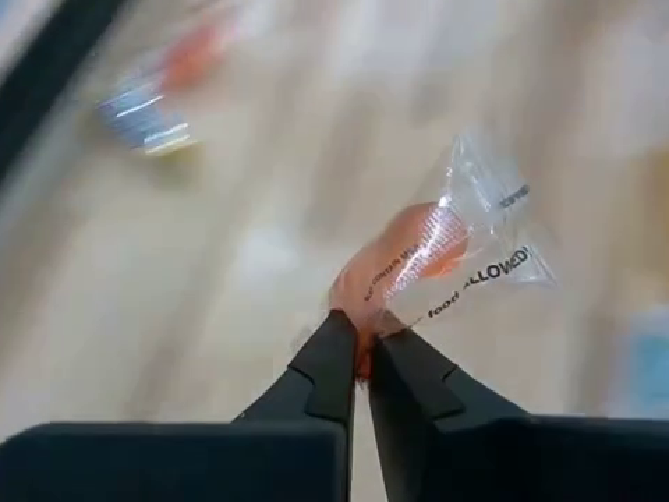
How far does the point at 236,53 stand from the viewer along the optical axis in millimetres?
235

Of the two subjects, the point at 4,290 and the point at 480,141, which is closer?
the point at 4,290

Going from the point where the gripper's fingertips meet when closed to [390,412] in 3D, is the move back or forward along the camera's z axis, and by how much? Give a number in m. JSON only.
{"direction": "back", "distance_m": 0.034}

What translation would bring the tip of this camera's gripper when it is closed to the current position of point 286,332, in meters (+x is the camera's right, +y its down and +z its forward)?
(-0.030, 0.019, 0.106)

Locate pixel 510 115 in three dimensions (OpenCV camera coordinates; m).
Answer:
(0.116, -0.090, 0.301)

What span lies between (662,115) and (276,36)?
0.32 metres

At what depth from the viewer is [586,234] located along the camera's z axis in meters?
0.30

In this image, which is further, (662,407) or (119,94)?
(662,407)

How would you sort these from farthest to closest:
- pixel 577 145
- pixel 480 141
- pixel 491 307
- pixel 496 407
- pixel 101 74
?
pixel 577 145 > pixel 480 141 > pixel 491 307 > pixel 101 74 > pixel 496 407

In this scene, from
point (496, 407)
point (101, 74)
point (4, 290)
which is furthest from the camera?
point (101, 74)

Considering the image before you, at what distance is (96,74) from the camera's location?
0.20m

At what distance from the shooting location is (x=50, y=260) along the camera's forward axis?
0.18 m

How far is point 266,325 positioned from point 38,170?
0.394 ft

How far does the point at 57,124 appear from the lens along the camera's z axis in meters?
0.20

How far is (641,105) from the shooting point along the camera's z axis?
0.36 m

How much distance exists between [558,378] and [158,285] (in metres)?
0.23

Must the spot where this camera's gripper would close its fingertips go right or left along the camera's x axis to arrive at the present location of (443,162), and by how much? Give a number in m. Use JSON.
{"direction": "right", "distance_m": 0.059}

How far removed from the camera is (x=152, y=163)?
20.8 centimetres

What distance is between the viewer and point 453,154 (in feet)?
0.91

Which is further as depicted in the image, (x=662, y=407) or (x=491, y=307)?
(x=662, y=407)

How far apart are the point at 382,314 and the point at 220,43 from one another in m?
0.20

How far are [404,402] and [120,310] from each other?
0.16 m

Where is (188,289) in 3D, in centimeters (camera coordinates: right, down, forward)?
(-6.6, 1.7, 20.3)

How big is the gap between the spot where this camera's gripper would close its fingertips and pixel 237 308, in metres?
0.11

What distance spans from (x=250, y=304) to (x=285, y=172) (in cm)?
7.0

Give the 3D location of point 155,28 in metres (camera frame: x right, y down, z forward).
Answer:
(-0.089, -0.110, 0.220)

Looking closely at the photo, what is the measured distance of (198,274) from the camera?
20.6 cm
